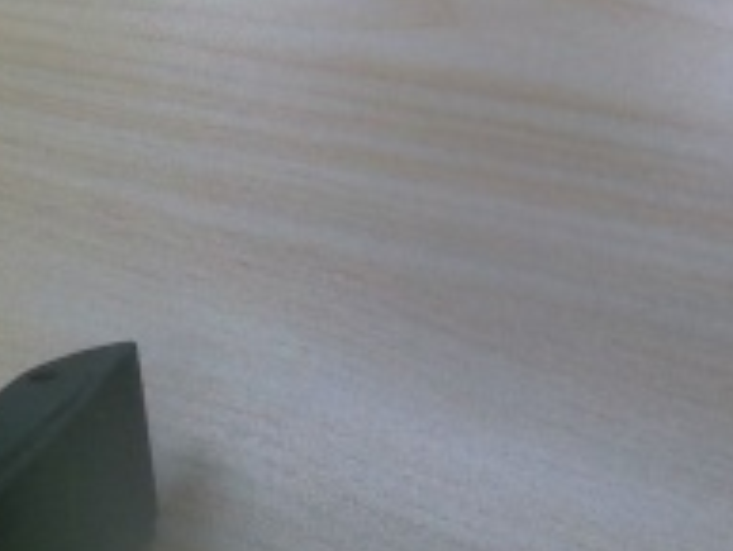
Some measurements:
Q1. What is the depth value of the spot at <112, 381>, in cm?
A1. 7.9 centimetres.

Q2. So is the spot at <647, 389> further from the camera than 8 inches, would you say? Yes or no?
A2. No.

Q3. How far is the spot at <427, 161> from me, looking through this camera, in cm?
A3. 12.5 centimetres.

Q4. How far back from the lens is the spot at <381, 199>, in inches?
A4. 4.8 inches.

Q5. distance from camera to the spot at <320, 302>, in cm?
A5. 11.4 centimetres.

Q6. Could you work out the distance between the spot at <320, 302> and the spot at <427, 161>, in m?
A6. 0.028 metres.

